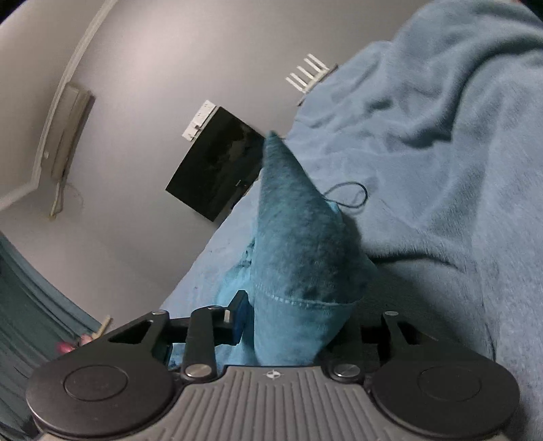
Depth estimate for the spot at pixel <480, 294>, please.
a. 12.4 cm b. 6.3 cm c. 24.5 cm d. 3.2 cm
a. 12.4 cm

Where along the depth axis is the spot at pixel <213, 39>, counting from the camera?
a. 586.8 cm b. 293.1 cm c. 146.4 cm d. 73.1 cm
c. 146.4 cm

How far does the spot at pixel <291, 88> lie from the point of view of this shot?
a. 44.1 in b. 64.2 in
b. 64.2 in

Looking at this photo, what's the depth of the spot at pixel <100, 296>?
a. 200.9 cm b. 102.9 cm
a. 200.9 cm

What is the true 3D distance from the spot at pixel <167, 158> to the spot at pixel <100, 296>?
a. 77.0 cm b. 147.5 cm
b. 147.5 cm

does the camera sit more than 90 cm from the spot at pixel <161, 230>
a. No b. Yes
b. Yes

